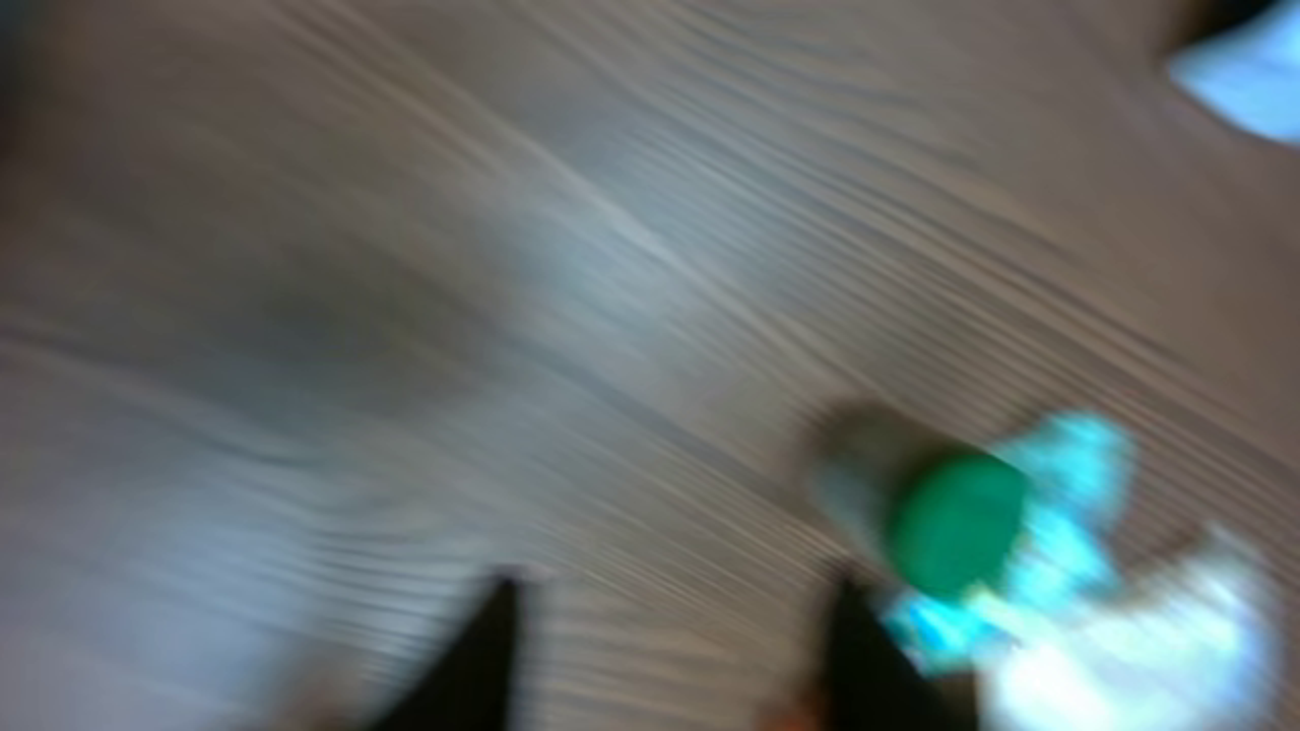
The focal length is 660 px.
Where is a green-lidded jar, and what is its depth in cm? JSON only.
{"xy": [923, 498], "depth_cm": 26.4}
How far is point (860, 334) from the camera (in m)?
0.333
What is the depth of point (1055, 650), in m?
0.403
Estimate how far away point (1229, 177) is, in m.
0.372
